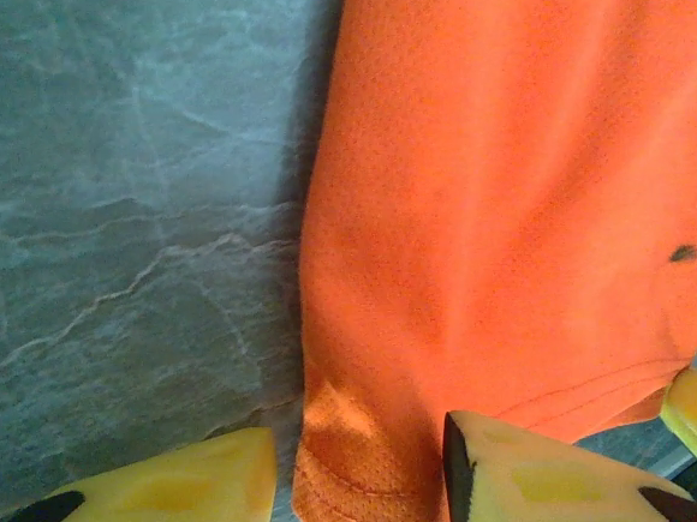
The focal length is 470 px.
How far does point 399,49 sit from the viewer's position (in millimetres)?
71

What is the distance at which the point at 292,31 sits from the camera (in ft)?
0.231

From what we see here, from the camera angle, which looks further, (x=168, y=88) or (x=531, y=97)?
(x=531, y=97)

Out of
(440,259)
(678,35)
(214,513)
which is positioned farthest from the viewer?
(678,35)

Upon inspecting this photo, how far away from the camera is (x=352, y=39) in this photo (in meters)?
0.070

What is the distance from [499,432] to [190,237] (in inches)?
2.39

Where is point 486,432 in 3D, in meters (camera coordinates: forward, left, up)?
(0.081, -0.024, -0.030)

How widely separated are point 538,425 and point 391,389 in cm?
7.2

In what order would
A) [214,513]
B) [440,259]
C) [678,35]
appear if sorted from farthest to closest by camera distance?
[678,35] > [440,259] > [214,513]

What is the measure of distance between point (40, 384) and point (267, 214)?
4.2cm

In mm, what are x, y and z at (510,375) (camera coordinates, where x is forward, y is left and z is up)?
(120, -41, -29)

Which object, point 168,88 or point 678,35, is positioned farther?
point 678,35

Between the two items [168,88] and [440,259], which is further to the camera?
[440,259]

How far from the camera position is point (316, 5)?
0.232 ft

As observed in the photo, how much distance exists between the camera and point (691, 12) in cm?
10.7

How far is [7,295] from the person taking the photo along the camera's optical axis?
62 mm

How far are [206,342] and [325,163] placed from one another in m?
0.036

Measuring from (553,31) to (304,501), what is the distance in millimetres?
104

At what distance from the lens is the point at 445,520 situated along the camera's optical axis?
0.321 feet

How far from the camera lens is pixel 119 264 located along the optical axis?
0.068m

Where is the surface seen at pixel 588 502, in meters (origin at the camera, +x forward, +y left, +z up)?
(0.061, -0.031, -0.032)

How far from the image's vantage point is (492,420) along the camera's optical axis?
0.281 ft
